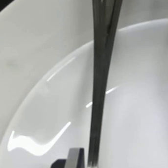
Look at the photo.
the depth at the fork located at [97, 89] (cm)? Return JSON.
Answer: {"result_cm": 17.2}
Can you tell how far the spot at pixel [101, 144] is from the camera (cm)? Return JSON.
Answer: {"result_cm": 17.7}
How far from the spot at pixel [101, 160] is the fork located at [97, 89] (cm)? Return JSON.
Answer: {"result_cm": 3.9}
